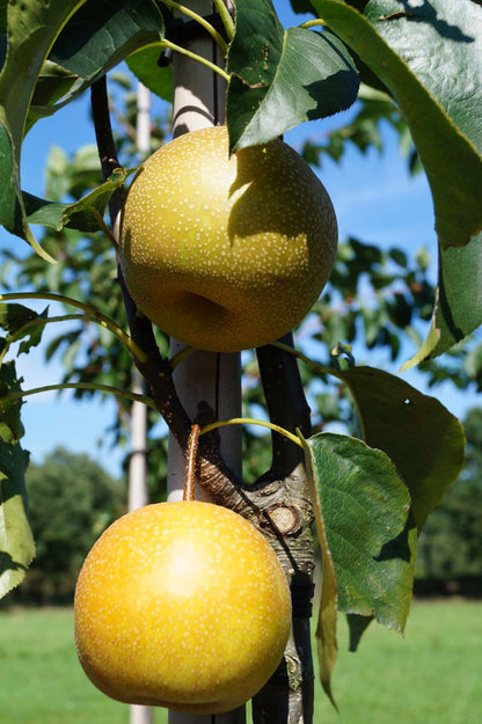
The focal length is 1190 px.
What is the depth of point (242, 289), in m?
0.44
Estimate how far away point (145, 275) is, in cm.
44.9
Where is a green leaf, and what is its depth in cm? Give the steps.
Pixel: (363, 533)
Opposite edges: (328, 690), (347, 436)
Apparent size = √((347 - 328)² + (690 - 436)²) = 255 px
True size ≈ 9.2 cm
Depth = focal length × true size / apparent size = 1190 × 9.2 / 255 = 42.9 cm
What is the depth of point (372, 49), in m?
0.39
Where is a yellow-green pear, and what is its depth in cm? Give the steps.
Pixel: (226, 240)
Opposite edges: (168, 143), (282, 335)
Apparent size = √((282 - 168)² + (335 - 143)²) = 223 px
True size ≈ 8.2 cm
Depth = focal length × true size / apparent size = 1190 × 8.2 / 223 = 43.8 cm
